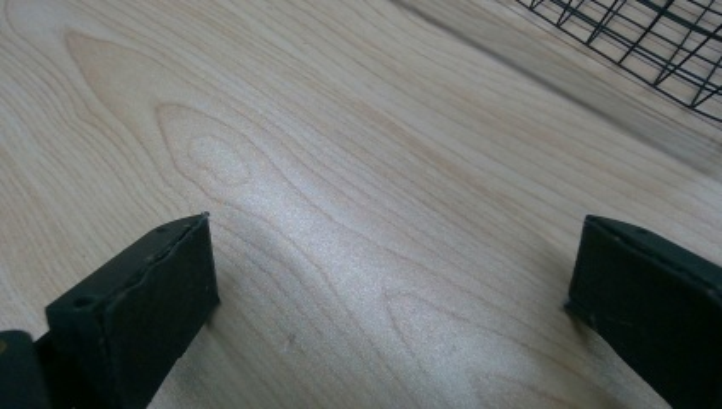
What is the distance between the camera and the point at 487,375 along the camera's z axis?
8.7 cm

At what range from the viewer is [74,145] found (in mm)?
117

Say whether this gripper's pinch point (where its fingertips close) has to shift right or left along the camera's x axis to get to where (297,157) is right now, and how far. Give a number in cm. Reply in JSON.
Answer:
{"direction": "left", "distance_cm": 2.8}

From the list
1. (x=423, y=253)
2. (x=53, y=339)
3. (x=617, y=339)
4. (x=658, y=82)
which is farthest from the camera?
(x=658, y=82)

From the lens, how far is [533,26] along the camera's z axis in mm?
141

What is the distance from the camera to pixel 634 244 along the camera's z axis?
0.069 meters

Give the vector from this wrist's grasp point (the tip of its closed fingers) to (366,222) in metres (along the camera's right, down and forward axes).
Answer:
(-0.007, -0.001, -0.007)

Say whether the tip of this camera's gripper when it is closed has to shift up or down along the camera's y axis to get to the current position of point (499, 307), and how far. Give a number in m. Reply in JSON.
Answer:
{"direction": "down", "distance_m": 0.020}

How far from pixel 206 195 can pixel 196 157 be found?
0.014 meters

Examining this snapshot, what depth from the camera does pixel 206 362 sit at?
0.292 ft

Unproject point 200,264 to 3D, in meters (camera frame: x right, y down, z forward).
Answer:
(-0.033, 0.013, 0.076)

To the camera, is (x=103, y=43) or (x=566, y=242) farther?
(x=103, y=43)

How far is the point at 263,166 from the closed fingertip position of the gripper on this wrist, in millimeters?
43

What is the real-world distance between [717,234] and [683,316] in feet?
0.206

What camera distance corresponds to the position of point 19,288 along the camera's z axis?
97mm

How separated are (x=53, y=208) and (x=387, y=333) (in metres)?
0.102

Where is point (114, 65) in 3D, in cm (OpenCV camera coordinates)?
(-8.9, -5.0, 13.2)

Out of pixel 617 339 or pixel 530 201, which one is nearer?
pixel 617 339

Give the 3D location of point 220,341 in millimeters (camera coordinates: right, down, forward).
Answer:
(-35, 34, 91)

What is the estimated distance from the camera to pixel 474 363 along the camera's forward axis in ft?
0.290

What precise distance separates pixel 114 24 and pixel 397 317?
151 mm

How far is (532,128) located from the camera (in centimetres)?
11.9

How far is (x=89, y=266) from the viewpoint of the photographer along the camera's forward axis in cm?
10.0

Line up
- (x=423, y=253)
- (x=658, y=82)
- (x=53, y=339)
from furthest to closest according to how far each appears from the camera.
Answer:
1. (x=658, y=82)
2. (x=423, y=253)
3. (x=53, y=339)

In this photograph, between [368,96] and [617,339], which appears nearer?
[617,339]

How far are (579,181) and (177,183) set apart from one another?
0.121 metres

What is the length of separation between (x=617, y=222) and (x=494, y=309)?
0.114 ft
